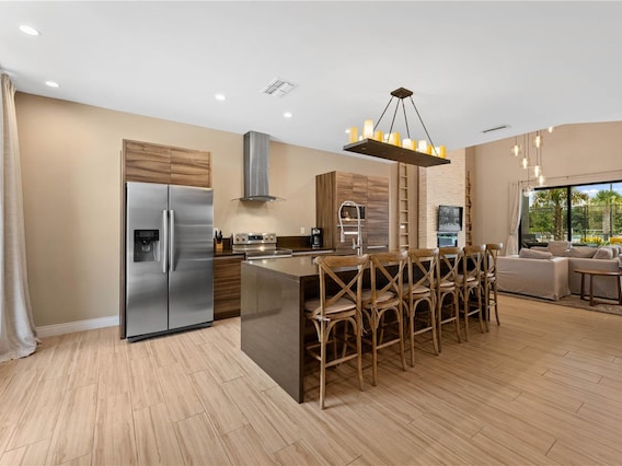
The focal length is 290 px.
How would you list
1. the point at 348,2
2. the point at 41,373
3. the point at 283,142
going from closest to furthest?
the point at 348,2
the point at 41,373
the point at 283,142

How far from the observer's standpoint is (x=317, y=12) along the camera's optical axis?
2.12 m

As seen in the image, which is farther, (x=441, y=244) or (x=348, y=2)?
(x=441, y=244)

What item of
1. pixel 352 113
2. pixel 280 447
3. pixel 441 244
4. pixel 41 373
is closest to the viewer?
pixel 280 447

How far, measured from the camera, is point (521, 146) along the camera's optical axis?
8386 millimetres

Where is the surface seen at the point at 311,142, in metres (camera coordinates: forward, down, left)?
(5.30, -1.64, -0.02)

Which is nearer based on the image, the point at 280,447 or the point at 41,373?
the point at 280,447

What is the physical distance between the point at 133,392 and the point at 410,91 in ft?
12.7

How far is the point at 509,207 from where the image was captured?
28.7 ft

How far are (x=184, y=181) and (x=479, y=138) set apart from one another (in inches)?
185

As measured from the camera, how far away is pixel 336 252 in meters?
4.92

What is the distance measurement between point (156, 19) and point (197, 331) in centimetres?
317

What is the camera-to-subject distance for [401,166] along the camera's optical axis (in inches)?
290

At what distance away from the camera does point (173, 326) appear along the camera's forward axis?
355 centimetres

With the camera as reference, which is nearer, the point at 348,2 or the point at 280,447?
the point at 280,447

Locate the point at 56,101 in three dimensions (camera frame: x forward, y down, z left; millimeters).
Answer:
(3570, -1584, 3052)

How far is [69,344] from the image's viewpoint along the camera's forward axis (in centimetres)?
325

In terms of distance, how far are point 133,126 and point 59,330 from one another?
271 cm

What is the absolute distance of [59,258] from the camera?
357 cm

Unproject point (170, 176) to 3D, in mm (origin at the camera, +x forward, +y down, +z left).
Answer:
(3700, -707, 1762)

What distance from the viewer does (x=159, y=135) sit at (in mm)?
4170

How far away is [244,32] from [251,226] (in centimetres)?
306

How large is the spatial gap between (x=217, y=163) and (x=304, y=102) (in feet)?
5.96
